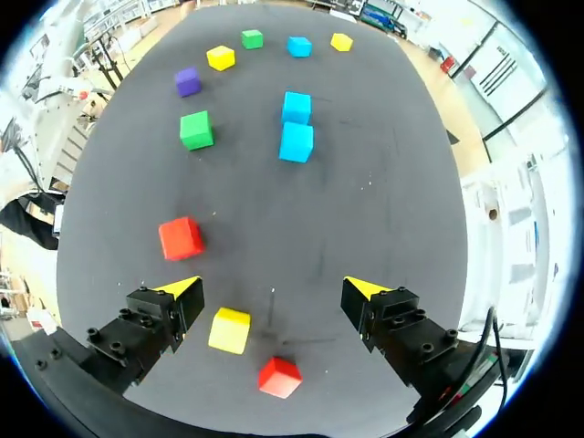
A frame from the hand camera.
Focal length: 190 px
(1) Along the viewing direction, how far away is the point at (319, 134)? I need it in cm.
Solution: 21.8 cm
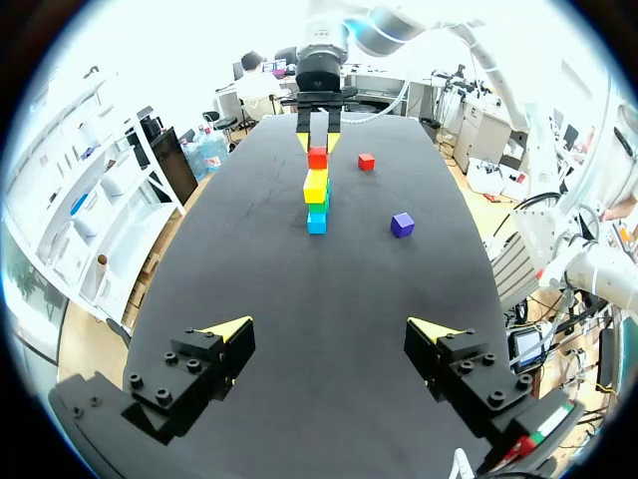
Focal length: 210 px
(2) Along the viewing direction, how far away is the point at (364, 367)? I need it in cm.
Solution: 24.1 cm
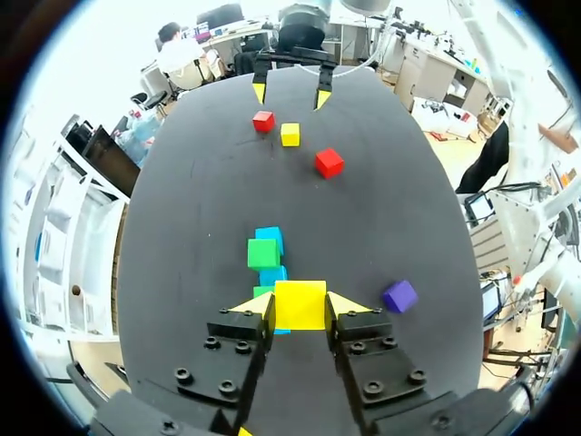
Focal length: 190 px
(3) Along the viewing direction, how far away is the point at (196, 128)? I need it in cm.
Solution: 37.8 cm
